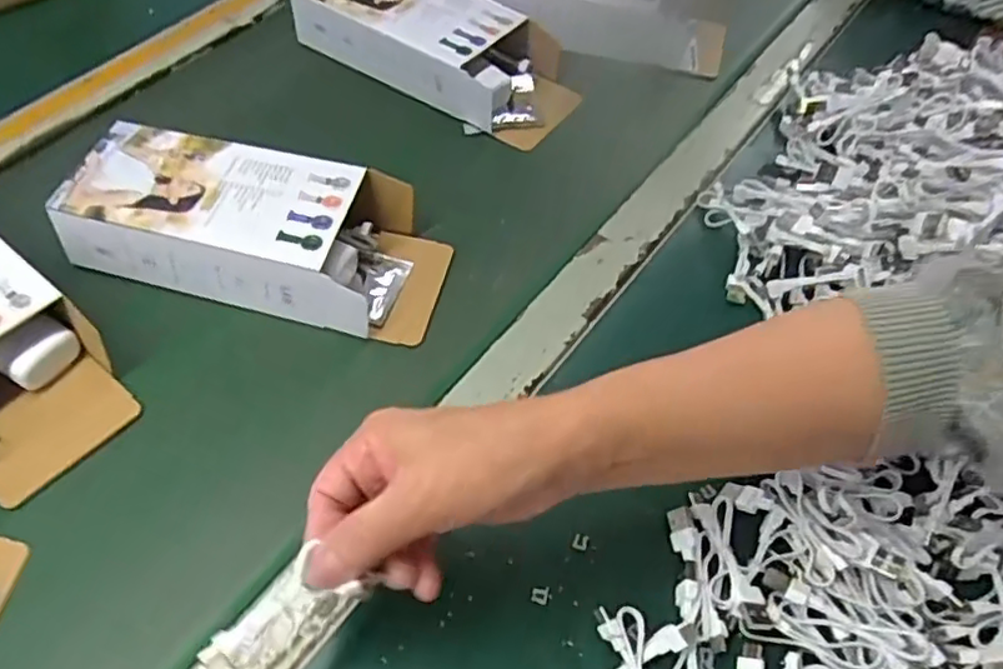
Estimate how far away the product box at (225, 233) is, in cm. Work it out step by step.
Edge pixels: (55, 190), (443, 287)
Physical size ≈ 27.6 cm
Size in pixels = √((443 - 55)² + (287 - 190)²) = 400 px
Focal length ≈ 720 px
Depth = focal length · physical size / size in pixels = 720 · 27.6 / 400 = 49.7 cm
